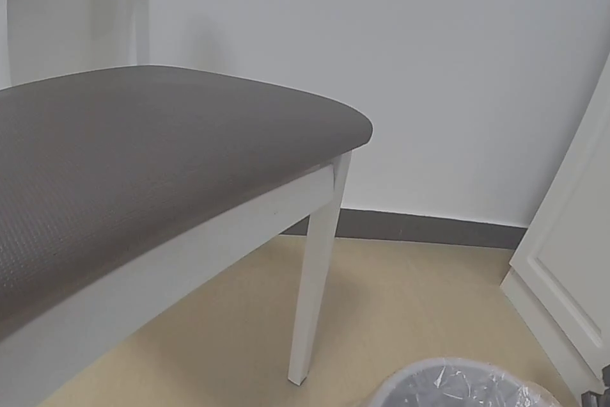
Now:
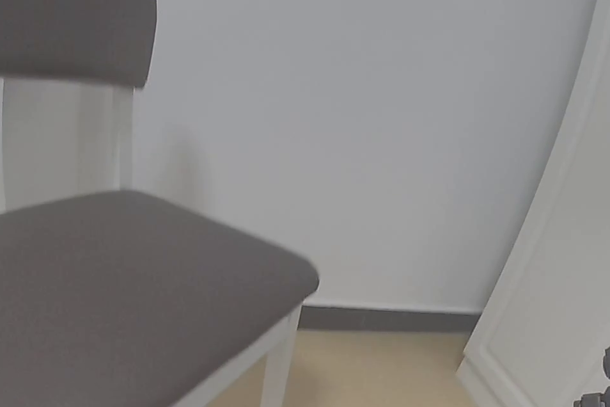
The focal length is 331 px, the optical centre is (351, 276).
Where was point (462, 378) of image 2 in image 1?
[507, 291]
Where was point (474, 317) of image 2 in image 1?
[520, 231]
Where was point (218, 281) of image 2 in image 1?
[250, 112]
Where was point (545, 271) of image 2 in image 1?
[604, 172]
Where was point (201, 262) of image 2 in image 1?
[229, 100]
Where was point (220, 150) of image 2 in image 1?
[246, 37]
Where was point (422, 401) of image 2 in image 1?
[466, 312]
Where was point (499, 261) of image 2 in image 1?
[548, 171]
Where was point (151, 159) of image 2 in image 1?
[172, 52]
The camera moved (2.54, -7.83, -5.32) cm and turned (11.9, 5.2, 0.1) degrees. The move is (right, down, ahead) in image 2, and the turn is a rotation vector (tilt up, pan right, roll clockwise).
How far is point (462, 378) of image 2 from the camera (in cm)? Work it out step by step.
Same point in image 1: (507, 291)
Lens distortion: too large to triangulate
Depth by eye: about 94.3 cm
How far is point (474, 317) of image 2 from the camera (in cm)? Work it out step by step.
Same point in image 1: (520, 231)
Lens distortion: too large to triangulate
Depth by eye: about 117.0 cm
